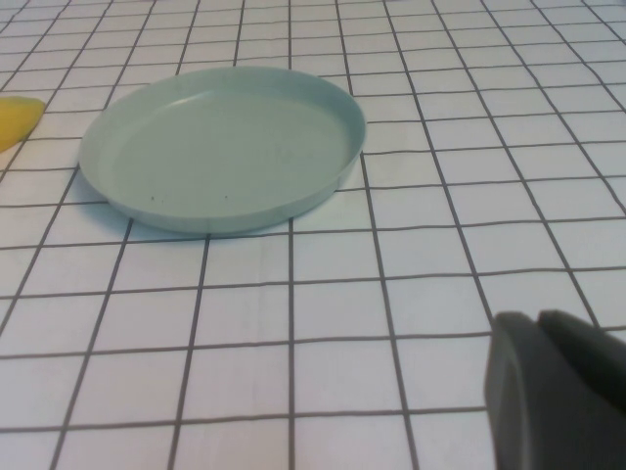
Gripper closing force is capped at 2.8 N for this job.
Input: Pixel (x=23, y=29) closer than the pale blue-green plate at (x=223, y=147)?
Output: no
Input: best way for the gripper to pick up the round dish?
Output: Pinch it by the rim
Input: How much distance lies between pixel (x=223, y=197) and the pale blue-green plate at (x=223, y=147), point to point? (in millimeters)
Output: 59mm
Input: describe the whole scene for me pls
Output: A pale blue-green plate with nothing on it sits on a white surface marked with a dark grid. Part of a yellow object shows at the left edge. A dark, blurry shape, probably part of the gripper, is at the lower right.
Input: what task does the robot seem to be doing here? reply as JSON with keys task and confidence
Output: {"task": "possibly a tabletop pick-and-place involving the plate", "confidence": "low"}
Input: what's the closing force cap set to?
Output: 2.8 N
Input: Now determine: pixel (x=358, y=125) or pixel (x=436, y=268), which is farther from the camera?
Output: pixel (x=358, y=125)
